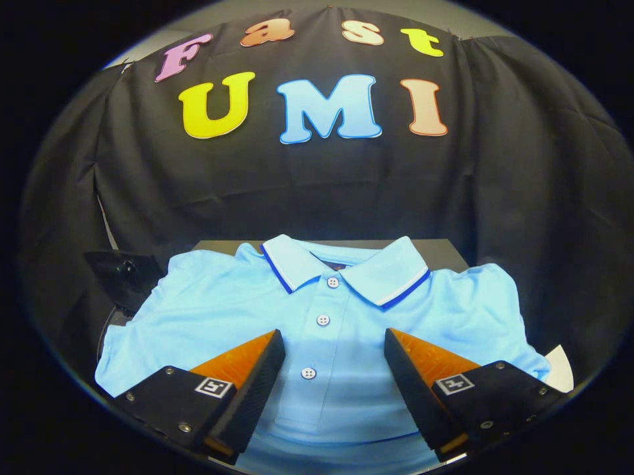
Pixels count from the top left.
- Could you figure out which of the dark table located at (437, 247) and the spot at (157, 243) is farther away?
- The spot at (157, 243).
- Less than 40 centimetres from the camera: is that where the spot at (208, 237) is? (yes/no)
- No.
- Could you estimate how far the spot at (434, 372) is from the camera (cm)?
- 7.3 centimetres.
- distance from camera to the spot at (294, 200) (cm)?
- 81.2 centimetres.
